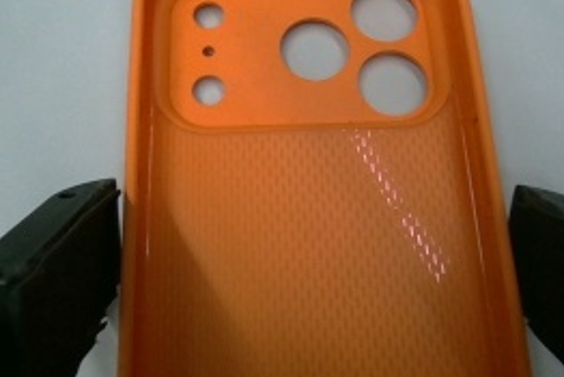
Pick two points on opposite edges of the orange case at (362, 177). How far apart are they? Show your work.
Physical size ≈ 6.9 cm
Endpoints: (128, 177), (498, 177)
Size in pixels = 498 - 128 = 370 px
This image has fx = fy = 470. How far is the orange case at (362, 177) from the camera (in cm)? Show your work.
Distance = focal length * physical size / size in pixels = 470 * 6.9 / 370 = 8.8 cm
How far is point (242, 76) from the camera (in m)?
0.10
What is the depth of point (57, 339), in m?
0.07
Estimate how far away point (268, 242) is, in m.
0.09
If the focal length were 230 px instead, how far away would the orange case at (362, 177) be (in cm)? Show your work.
Distance = focal length * physical size / size in pixels = 230 * 6.9 / 370 = 4.3 cm
